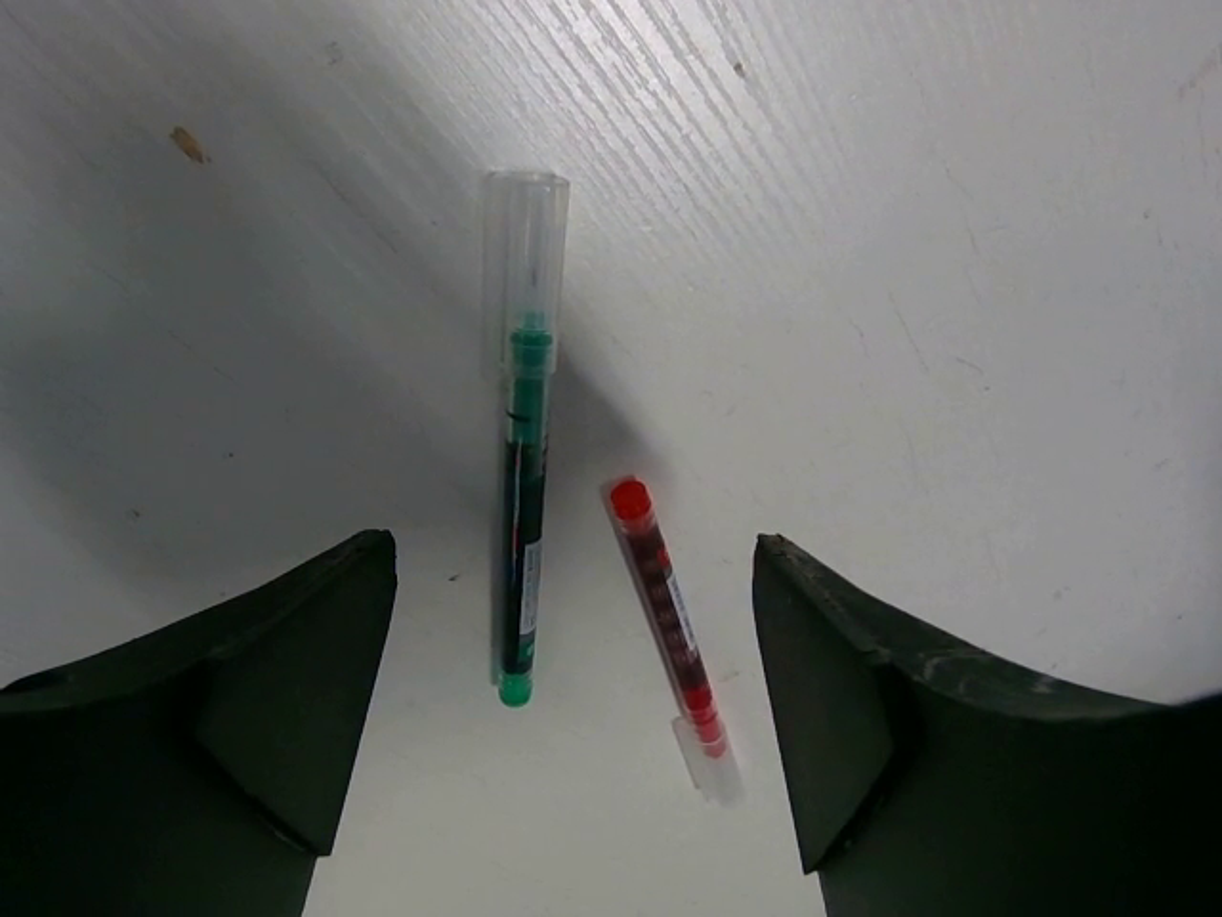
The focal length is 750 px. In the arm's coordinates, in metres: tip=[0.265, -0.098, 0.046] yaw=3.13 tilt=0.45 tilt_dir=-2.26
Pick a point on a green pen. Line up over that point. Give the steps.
Green pen: pixel (520, 497)
Going straight down, the gripper lands at: (537, 475)
Offset right in the image ≈ -0.004 m
Offset up in the image ≈ -0.006 m
Image right, in the arm's axes = (cos(yaw), sin(yaw)) = (cos(3.13), sin(3.13)) = (-1.000, 0.012)
Image up, in the arm's axes = (-sin(yaw), cos(yaw)) = (-0.012, -1.000)
Move = offset right × image right + offset up × image up = -0.004 × (-1.000, 0.012) + (-0.006) × (-0.012, -1.000) = (0.004, 0.006) m
Target = tip + move = (0.265, -0.098) + (0.004, 0.006) = (0.269, -0.092) m
Distance to move = √(0.004² + 0.006²) = 0.007 m
Lined up before the move (within 0.02 m)? 0.007 < 0.02, so yes
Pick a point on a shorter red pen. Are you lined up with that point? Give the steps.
Shorter red pen: pixel (669, 631)
Going straight down, the gripper lands at: (537, 475)
Offset right in the image ≈ 0.036 m
Offset up in the image ≈ -0.059 m
Image right, in the arm's axes = (cos(yaw), sin(yaw)) = (cos(3.13), sin(3.13)) = (-1.000, 0.012)
Image up, in the arm's axes = (-sin(yaw), cos(yaw)) = (-0.012, -1.000)
Move = offset right × image right + offset up × image up = 0.036 × (-1.000, 0.012) + (-0.059) × (-0.012, -1.000) = (-0.035, 0.059) m
Target = tip + move = (0.265, -0.098) + (-0.035, 0.059) = (0.230, -0.039) m
Distance to move = √((-0.035)² + 0.059²) = 0.069 m
Lined up (within 0.02 m)? 0.069 ≥ 0.02, so no
